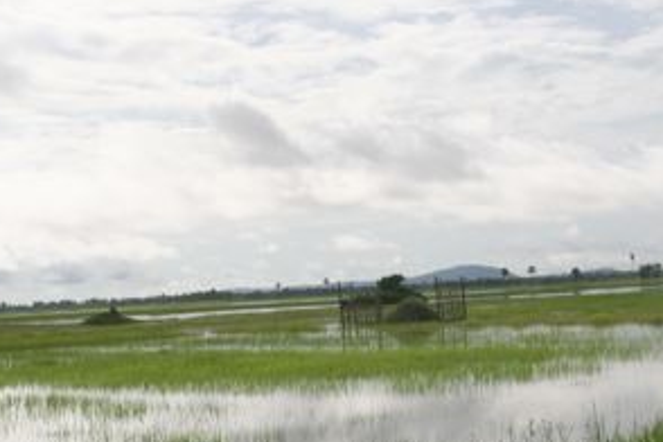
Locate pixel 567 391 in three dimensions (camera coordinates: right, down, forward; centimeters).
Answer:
(431, 312, 1837)

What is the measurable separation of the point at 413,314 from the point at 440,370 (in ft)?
73.8

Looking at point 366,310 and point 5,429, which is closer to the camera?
point 5,429

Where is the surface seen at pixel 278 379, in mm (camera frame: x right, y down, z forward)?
(-1144, 3472, 22263)

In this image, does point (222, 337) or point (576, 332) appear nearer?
point (576, 332)

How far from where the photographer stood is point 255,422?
663 inches

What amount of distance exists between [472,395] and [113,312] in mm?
44376

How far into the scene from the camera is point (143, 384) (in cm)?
2315

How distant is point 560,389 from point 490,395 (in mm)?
1432

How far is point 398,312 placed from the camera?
44.4 m

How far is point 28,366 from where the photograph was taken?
29552mm

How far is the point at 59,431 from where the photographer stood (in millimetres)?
17423

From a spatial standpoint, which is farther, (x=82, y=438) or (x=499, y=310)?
(x=499, y=310)

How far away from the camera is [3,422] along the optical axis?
18.7m

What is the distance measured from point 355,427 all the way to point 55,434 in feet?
17.0

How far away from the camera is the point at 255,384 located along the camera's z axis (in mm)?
21695

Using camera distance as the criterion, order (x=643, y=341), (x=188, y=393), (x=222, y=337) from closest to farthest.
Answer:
1. (x=188, y=393)
2. (x=643, y=341)
3. (x=222, y=337)

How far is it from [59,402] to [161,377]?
3637 millimetres

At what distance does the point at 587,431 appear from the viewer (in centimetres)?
1398

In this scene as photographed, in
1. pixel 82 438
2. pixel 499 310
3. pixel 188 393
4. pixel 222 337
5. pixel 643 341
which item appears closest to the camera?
pixel 82 438

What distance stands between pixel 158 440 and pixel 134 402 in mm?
4562

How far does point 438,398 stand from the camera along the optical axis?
18.4m

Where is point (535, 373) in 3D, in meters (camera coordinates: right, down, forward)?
(4.29, 3.20, 21.19)
